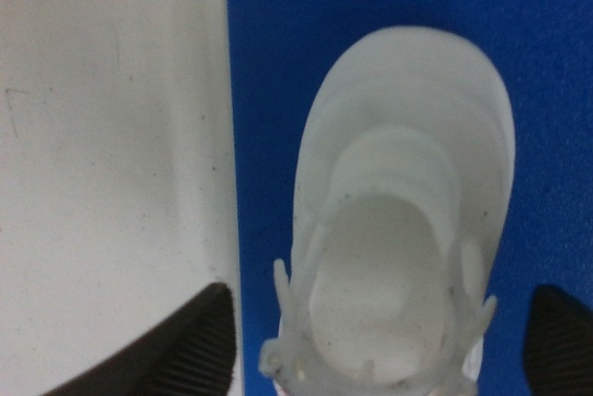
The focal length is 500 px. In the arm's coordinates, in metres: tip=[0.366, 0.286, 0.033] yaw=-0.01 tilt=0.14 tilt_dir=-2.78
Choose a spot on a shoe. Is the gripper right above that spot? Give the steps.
Shoe: at (396, 209)
Spot straight below the gripper: (378, 298)
Error right in the image ≈ 0.005 m
Error up in the image ≈ 0.026 m
Image right, in the arm's axes = (cos(yaw), sin(yaw)) = (cos(-0.01), sin(-0.01)) = (1.000, -0.010)
Image up, in the arm's axes = (-sin(yaw), cos(yaw)) = (0.010, 1.000)
Move = error right × image right + error up × image up = 0.005 × (1.000, -0.010) + 0.026 × (0.010, 1.000) = (0.005, 0.026) m
Goal = tip + move = (0.366, 0.286) + (0.005, 0.026) = (0.371, 0.312) m
Length of the move = √(0.005² + 0.026²) = 0.026 m
Lined up (within 0.02 m)? 0.026 ≥ 0.02, so no
